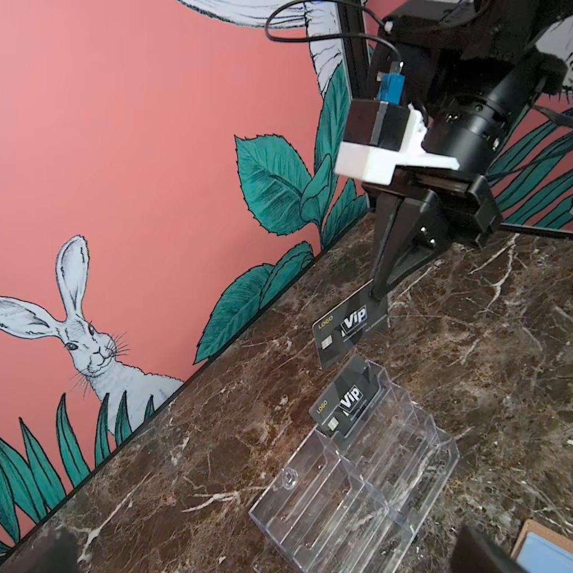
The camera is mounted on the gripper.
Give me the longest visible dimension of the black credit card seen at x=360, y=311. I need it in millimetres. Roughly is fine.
Somewhere around 79 mm.
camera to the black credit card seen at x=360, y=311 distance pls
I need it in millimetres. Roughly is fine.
About 344 mm.
